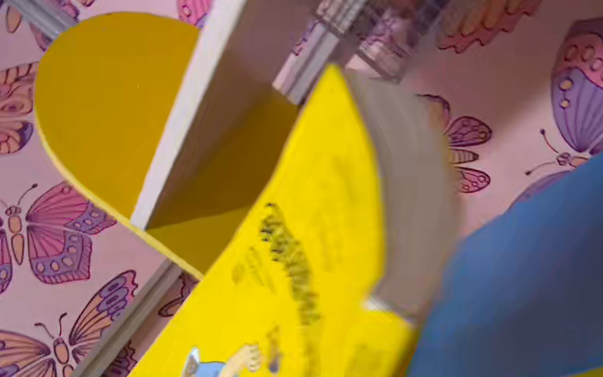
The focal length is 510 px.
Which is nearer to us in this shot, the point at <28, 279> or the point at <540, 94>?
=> the point at <540, 94>
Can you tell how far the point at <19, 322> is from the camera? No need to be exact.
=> 0.75 metres
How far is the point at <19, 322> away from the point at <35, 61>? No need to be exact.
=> 0.38 metres
